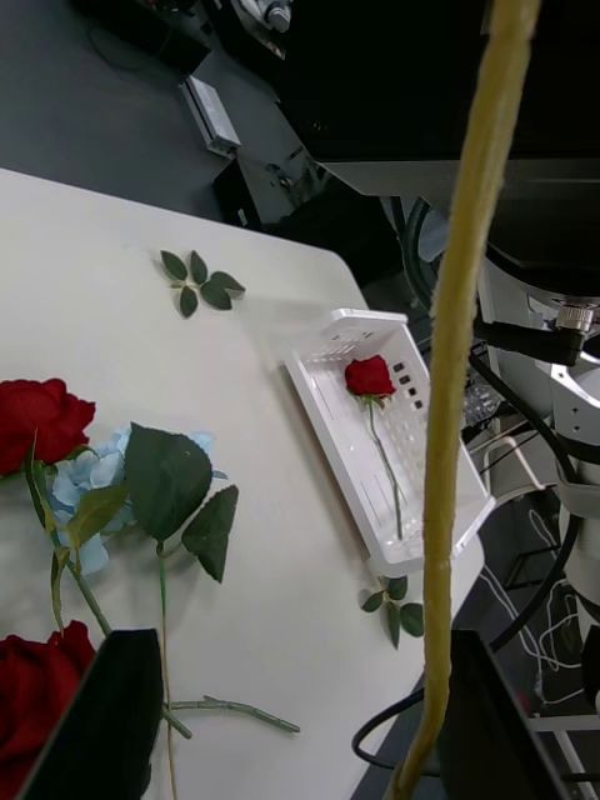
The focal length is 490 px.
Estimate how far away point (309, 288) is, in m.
0.907
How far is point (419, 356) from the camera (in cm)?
86.1
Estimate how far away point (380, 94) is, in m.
0.083
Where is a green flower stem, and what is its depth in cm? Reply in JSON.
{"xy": [209, 704], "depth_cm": 41.7}
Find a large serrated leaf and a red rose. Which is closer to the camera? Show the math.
Large serrated leaf: at (209, 534), depth ≈ 42.9 cm
Red rose: at (59, 423), depth ≈ 35.1 cm
Depths: 35.1 < 42.9
Answer: red rose
